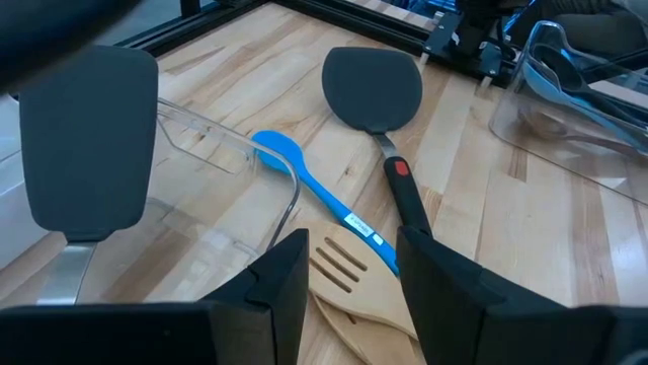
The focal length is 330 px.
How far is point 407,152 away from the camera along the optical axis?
1.277 feet

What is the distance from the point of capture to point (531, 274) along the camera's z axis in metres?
0.303

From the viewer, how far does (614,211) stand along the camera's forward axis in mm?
378

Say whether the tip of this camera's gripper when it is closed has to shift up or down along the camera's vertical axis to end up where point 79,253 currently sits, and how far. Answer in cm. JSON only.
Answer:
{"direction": "down", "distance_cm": 2.1}

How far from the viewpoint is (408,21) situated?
64.3 cm

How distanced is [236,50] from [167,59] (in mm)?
96

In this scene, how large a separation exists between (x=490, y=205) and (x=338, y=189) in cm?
16.7

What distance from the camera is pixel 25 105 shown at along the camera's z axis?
19.6 centimetres

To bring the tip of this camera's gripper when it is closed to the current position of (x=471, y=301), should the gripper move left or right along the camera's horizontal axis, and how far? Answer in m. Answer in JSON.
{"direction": "right", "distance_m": 0.018}

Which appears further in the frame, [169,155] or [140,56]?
[169,155]

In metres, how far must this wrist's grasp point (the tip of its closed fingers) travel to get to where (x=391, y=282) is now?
0.164

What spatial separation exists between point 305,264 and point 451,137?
380mm

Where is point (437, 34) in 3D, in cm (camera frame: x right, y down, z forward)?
(19.4, -26.1, 56.5)

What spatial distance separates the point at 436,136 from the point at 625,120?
0.797 ft

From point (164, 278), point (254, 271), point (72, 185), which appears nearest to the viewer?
point (254, 271)

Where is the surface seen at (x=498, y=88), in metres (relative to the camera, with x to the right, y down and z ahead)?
(0.280, -0.157, 0.528)

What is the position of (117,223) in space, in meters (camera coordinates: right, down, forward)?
(-0.129, 0.023, 0.201)

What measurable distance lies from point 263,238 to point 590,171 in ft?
1.384

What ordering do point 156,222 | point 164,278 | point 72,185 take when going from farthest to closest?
point 156,222
point 164,278
point 72,185

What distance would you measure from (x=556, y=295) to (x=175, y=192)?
14.04 inches

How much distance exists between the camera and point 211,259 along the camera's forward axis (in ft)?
0.861

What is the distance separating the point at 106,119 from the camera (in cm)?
20.4

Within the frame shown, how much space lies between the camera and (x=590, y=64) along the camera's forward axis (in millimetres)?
479

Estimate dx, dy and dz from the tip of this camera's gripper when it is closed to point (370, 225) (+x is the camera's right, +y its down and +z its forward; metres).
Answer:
(0.031, 0.018, 0.200)

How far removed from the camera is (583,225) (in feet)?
1.166

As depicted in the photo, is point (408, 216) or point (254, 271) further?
point (408, 216)
